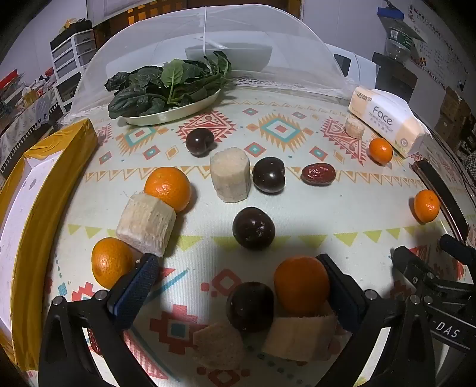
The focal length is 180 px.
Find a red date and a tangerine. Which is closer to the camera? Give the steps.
Red date: at (318, 173), depth ≈ 14.3 cm
Tangerine: at (302, 284), depth ≈ 7.8 cm
Depths: 7.8 < 14.3
Closer: tangerine
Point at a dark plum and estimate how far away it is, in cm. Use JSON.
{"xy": [250, 307], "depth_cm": 7.9}
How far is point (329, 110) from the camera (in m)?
0.258
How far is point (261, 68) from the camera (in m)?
0.272
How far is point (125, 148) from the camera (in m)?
0.192
